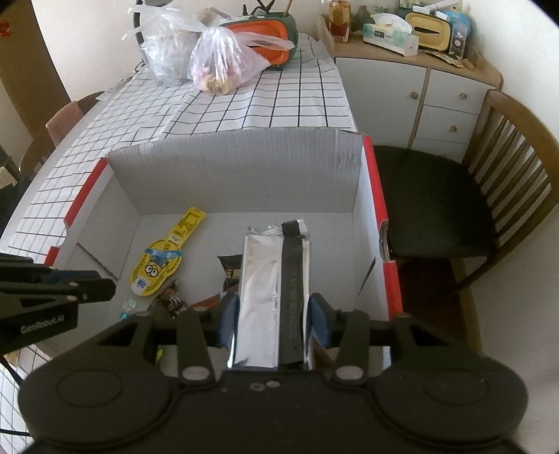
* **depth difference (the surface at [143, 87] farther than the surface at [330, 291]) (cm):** 38.9
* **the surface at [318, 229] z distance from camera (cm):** 27.6
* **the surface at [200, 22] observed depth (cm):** 39.1
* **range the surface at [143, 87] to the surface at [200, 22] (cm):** 34.4
